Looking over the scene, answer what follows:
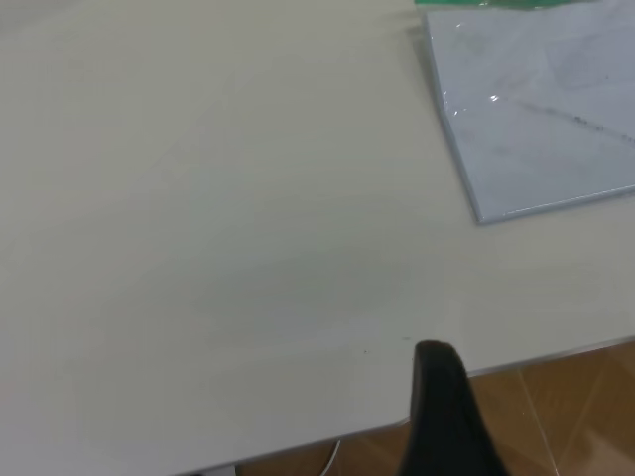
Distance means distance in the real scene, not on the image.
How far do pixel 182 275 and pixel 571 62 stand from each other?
0.388m

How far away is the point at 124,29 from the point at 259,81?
149 millimetres

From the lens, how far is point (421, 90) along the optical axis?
54.4 cm

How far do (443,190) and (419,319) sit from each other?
0.372ft

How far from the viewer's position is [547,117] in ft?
1.727

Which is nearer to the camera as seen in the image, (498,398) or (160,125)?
(160,125)

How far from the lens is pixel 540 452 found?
135.9 centimetres

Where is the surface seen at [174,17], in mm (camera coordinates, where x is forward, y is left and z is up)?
(593, 145, 221)

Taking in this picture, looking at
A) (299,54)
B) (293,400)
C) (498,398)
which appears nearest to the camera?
(293,400)

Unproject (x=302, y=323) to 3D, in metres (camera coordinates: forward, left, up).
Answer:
(0.460, 0.017, -0.060)

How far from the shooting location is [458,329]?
456 millimetres

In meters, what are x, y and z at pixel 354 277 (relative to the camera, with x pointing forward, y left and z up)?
(0.474, -0.024, -0.025)

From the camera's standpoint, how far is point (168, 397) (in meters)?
0.439

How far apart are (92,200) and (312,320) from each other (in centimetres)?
21.1

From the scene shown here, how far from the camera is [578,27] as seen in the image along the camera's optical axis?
1.860ft

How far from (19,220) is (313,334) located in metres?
0.260

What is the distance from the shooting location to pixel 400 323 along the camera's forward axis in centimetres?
45.8

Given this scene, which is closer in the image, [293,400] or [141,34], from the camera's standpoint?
[293,400]

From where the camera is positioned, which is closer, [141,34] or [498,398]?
[141,34]

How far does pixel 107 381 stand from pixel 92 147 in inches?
8.17

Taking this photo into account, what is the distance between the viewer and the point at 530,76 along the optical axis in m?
0.544

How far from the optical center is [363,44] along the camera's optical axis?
57.0 centimetres

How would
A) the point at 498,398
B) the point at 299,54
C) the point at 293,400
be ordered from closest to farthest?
the point at 293,400
the point at 299,54
the point at 498,398
